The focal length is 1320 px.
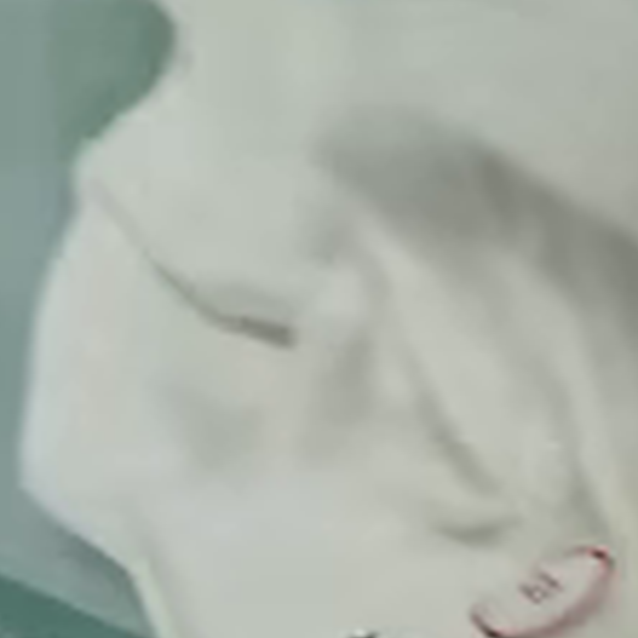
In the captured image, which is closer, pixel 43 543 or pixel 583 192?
pixel 583 192

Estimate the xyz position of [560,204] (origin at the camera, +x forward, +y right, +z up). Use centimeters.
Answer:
(26.2, 4.6, 2.2)

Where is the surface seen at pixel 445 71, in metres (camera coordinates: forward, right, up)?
(0.273, 0.025, 0.049)

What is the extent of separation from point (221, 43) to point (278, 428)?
0.090 metres

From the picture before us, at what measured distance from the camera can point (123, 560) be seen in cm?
35.2

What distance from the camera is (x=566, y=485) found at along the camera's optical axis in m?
0.267

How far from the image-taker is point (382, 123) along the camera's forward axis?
0.286m

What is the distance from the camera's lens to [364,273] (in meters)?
0.294

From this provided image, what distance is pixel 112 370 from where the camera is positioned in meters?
0.348

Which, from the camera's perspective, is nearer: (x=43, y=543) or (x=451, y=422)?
(x=451, y=422)

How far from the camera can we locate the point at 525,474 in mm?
272

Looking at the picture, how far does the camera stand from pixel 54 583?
0.375 metres

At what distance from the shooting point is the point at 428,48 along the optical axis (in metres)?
0.275

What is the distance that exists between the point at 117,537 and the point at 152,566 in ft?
0.050

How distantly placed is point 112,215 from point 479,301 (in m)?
0.108

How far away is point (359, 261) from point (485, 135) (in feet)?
0.137

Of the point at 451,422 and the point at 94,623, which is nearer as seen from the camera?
the point at 451,422

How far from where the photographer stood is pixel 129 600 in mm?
355

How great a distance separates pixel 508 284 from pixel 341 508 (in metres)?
0.067

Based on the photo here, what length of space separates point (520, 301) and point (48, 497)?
0.534 feet

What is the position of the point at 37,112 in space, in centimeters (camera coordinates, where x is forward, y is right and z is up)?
(35.5, -7.6, 5.6)
